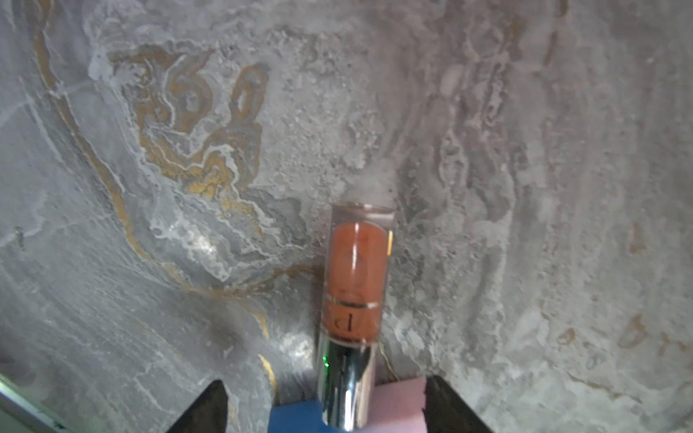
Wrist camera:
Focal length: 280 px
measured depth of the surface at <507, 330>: 12.4 centimeters.
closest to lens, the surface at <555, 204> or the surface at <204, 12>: The surface at <204, 12>.
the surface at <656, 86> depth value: 11.5 centimeters.
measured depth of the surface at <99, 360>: 9.8 centimeters.
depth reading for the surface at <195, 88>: 9.0 centimeters.
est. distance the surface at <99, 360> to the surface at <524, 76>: 18.7 centimeters.
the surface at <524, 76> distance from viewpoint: 10.7 centimeters.
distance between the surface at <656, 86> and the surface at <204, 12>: 16.2 centimeters.
